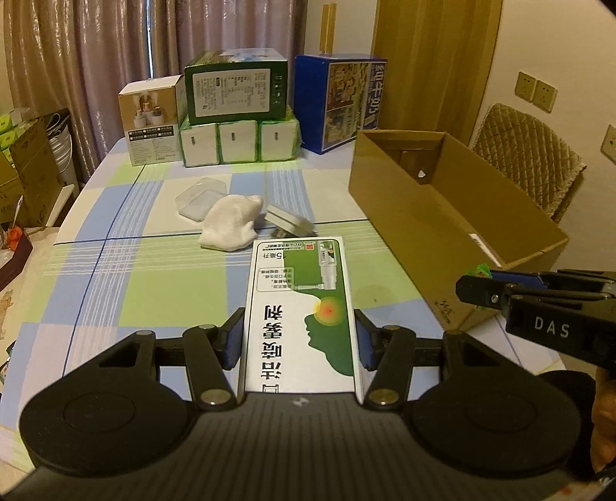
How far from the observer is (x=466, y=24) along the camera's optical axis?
0.619 m

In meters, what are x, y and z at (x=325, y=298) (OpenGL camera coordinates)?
(0.013, -0.026, -0.142)

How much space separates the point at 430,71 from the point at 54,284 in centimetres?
110.0

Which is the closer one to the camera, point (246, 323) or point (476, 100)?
point (246, 323)

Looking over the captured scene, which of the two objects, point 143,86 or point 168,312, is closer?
point 168,312

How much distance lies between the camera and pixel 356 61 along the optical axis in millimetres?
564

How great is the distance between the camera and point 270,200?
0.513m

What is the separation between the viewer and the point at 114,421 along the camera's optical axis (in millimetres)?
43

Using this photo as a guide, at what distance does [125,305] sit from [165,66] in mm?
1390

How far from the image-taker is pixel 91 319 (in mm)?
304

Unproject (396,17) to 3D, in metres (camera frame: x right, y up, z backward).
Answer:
(0.275, 0.653, -0.602)

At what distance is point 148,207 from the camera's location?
1.570ft

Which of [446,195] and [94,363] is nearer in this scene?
[94,363]

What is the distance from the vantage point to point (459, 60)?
0.718 metres

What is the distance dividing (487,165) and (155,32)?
4.962 feet

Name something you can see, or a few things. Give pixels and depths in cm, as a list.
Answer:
- green-and-white carton (300, 308): 13.8 cm
- bench (154, 285): 35.9 cm

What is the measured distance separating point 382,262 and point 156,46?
1476 mm

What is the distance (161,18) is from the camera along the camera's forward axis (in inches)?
38.17
